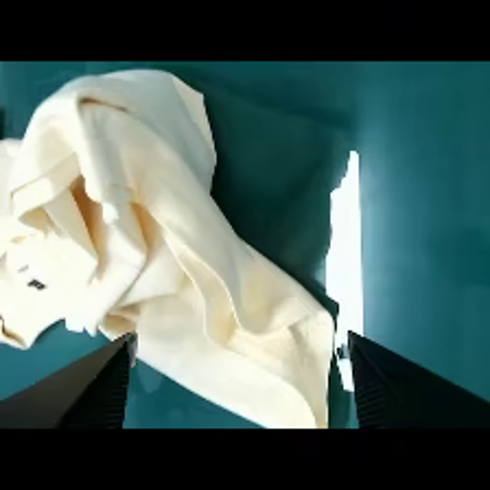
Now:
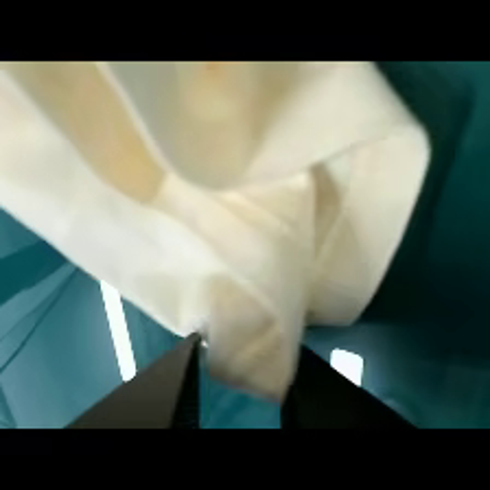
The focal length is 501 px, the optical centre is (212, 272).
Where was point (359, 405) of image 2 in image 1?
on the gripper
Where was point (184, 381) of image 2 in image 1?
on the gripper
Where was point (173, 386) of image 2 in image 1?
on the gripper
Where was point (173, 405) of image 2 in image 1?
on the gripper
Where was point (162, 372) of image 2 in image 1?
on the gripper
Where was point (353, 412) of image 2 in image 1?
on the gripper
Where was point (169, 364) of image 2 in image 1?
on the gripper
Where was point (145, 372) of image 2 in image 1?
on the gripper
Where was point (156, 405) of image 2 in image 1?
on the gripper
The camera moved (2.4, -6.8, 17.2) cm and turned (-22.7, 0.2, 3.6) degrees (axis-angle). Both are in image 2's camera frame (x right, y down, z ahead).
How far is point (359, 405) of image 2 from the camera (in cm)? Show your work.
Match in image 1: it moves with the camera, so can't triangulate
Depth ≈ 11.2 cm
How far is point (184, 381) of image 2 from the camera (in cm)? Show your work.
Match in image 1: it moves with the camera, so can't triangulate
Depth ≈ 13.3 cm
